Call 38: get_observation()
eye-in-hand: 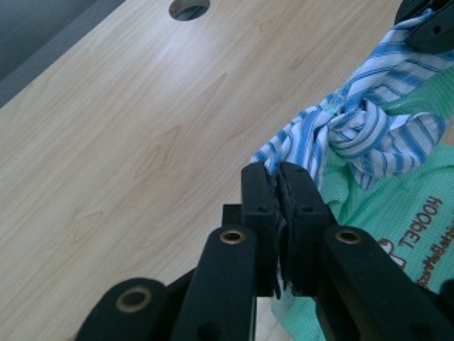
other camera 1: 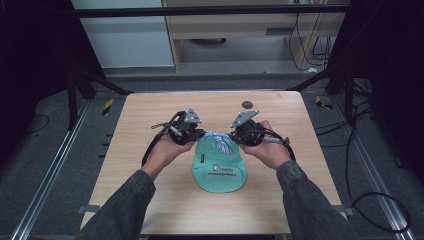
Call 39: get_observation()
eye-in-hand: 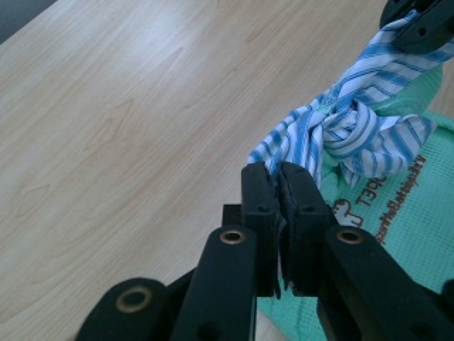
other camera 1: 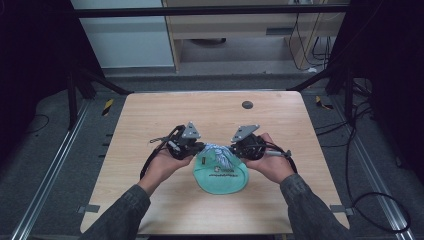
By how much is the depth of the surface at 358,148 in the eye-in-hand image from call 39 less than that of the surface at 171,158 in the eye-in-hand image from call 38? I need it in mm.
131 mm

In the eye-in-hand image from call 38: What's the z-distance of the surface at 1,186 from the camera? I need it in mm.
287 mm

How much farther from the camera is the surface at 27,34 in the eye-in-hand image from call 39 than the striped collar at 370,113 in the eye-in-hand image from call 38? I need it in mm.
238 mm

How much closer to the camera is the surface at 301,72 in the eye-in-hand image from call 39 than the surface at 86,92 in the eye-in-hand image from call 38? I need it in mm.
58 mm

